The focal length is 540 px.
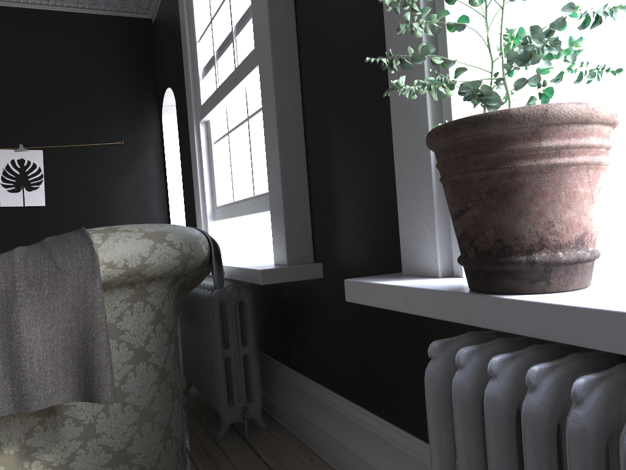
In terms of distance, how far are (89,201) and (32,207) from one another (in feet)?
1.79

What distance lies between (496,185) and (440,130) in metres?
0.16

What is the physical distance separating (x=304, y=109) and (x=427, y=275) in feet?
4.15

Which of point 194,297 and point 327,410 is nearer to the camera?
point 327,410

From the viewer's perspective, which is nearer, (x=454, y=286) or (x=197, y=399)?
(x=454, y=286)

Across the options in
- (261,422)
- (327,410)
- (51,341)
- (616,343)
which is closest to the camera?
(616,343)

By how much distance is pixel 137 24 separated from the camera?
5932 mm

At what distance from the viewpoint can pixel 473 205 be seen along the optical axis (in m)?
1.05

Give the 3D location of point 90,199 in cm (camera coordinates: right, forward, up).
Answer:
(-236, 573, 49)

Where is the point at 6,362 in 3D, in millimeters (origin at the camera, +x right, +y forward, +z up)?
(-914, 1615, -348)

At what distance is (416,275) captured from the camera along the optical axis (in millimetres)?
1544

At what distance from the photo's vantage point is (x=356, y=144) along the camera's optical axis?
2.08 meters

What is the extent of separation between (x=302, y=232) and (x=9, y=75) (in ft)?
14.8

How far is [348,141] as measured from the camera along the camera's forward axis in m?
2.14

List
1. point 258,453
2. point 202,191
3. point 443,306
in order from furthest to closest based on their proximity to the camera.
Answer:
point 202,191
point 258,453
point 443,306

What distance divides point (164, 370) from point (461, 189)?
5.16 ft

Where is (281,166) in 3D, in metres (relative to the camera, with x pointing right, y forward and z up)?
(-0.14, 2.45, 0.36)

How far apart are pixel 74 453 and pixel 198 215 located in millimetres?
2346

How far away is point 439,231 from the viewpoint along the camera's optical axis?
1.45 m

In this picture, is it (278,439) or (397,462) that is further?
(278,439)

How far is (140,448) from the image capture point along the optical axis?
2063mm

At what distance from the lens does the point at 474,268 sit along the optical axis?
1.10 metres

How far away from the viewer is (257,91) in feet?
9.72
